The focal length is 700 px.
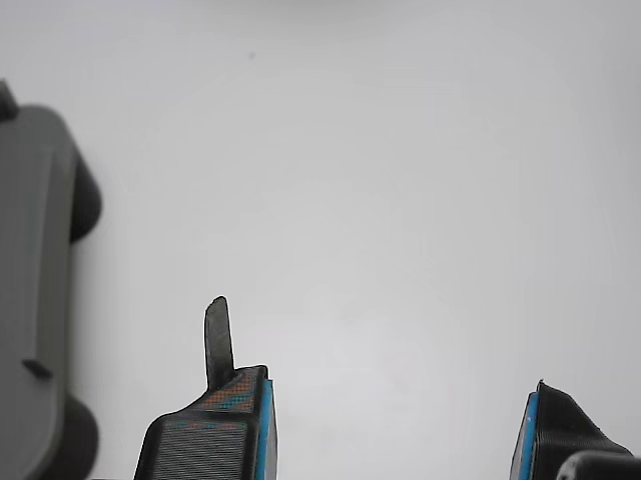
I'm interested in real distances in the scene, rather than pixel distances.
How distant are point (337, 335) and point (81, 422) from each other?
0.379 ft

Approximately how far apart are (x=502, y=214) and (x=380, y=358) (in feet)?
0.299

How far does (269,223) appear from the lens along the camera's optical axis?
316mm

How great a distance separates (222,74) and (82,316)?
14.8cm

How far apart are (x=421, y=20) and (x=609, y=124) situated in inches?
4.79

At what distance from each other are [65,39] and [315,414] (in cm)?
26.9

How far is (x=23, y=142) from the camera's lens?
268 millimetres

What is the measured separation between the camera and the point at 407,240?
31.1cm

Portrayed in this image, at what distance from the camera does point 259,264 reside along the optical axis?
30.7 cm

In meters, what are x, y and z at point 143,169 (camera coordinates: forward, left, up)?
(0.329, 0.093, 0.043)

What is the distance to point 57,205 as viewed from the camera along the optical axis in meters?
0.254

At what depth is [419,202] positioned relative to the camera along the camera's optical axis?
32.0cm

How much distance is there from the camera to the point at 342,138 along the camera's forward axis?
0.336 m

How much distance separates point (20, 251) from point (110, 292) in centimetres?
6.9

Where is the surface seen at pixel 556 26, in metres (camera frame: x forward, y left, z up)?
(0.371, -0.134, 0.138)

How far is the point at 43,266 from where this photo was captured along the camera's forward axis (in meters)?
0.234

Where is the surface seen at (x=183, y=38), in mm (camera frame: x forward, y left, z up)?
(367, 84, 124)

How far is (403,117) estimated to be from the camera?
1.118 feet
